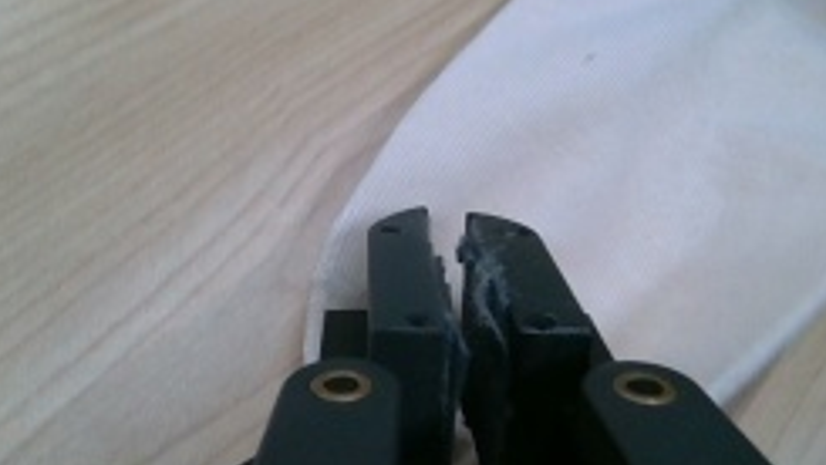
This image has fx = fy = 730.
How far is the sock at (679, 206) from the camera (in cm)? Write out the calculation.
True size: about 8.0 cm
Endpoints: (469, 45), (814, 310)
Apparent size = sqrt((814 - 469)^2 + (310 - 45)^2) = 435 px
Distance from the camera = focal length * true size / apparent size = 730 * 8.0 / 435 = 13.4 cm
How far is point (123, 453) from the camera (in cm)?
9.5
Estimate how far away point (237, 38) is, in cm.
13.1
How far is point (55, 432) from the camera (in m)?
0.095
